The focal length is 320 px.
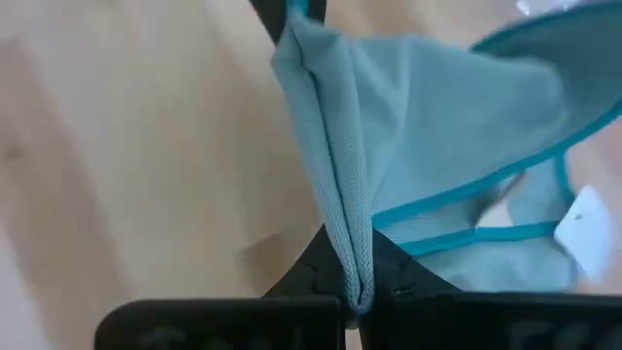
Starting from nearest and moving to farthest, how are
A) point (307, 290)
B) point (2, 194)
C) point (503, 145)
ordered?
1. point (307, 290)
2. point (2, 194)
3. point (503, 145)

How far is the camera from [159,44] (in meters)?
0.17

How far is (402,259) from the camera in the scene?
2.92 inches

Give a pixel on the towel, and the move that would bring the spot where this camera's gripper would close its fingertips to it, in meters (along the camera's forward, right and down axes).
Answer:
(427, 126), offset (0.072, 0.055, -0.047)

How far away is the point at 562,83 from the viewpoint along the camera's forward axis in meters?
0.18

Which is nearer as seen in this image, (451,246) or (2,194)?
(2,194)

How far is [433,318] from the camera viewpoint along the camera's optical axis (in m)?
0.04

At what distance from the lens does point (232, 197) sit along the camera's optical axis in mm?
165

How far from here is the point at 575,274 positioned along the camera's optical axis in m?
0.20

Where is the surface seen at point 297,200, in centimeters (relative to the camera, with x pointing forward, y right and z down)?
(17.1, -0.8, 1.3)

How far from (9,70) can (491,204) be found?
279 millimetres

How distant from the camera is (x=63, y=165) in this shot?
0.15 metres

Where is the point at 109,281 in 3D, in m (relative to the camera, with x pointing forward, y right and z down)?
(0.149, -0.097, 0.050)

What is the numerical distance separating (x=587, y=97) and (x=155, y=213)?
0.24m

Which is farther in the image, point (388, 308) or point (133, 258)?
point (133, 258)

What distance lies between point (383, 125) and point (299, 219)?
67mm

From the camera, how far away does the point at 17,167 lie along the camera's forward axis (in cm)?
15.0

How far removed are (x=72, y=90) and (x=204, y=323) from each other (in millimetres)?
178
